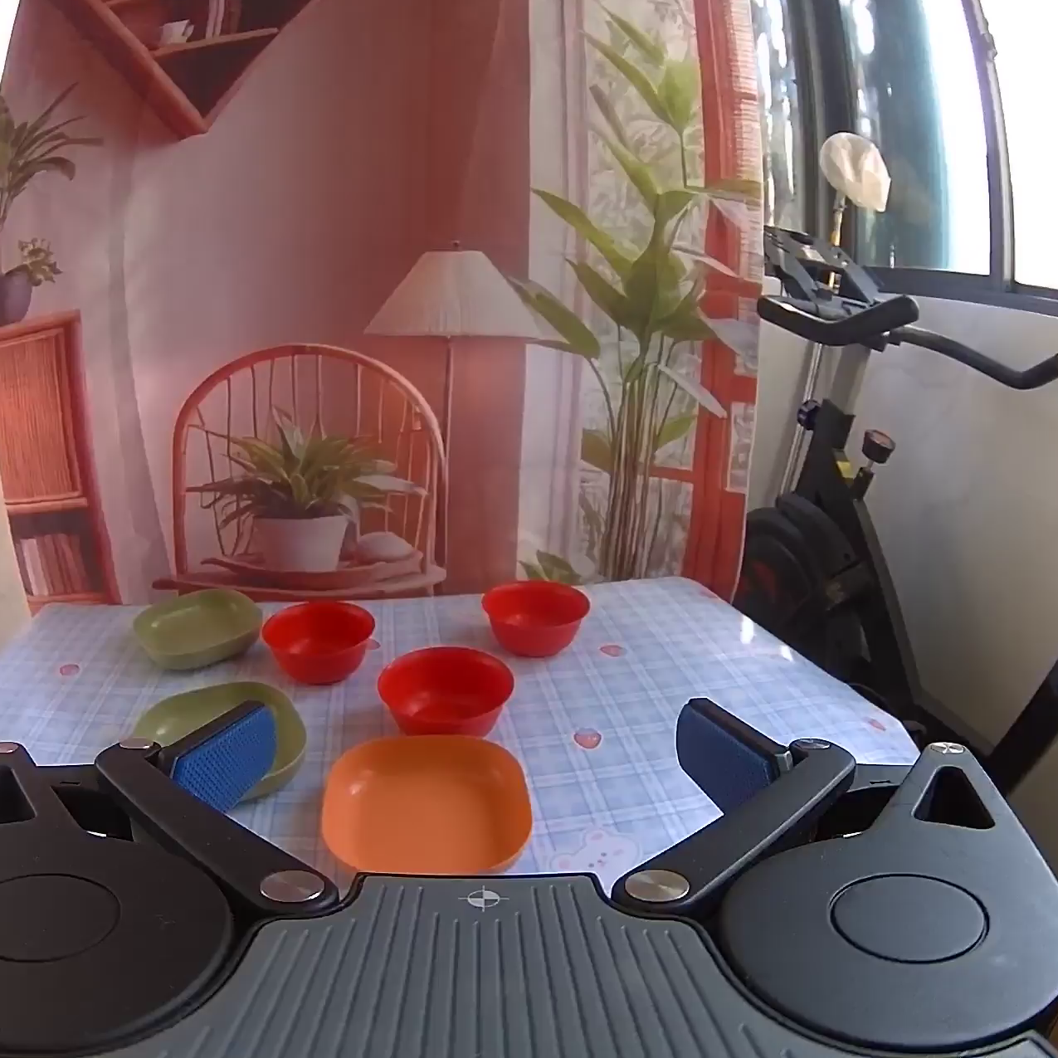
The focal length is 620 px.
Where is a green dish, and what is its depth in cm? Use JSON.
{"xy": [179, 714], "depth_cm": 50.4}
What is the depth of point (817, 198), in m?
1.162
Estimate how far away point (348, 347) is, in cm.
80.2
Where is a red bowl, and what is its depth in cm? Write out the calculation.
Pixel: (437, 689)
Opposite edges: (377, 690), (511, 691)
Size in the image = √((511 − 377)² + (691 − 690)²) = 134 px
True size ≈ 11.6 cm
Distance from the camera = focal length × true size ÷ size in the image = 620 × 11.6 ÷ 134 = 53.7 cm
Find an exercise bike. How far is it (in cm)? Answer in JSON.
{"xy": [816, 580], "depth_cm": 91.5}
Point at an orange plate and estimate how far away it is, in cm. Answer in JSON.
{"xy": [410, 805], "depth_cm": 43.6}
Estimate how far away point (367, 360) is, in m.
0.813
